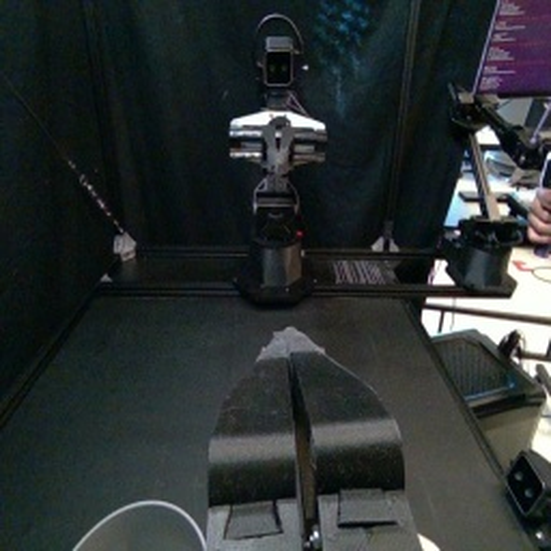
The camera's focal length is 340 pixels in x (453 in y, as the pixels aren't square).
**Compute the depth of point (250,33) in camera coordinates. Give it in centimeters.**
From where the picture was taken, point (250,33) is about 88 centimeters away.

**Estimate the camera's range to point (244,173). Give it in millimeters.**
In this image, the depth of point (244,173) is roughly 983 millimeters.

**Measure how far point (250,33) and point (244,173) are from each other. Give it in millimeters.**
The direct distance between point (250,33) and point (244,173) works out to 275 millimeters.

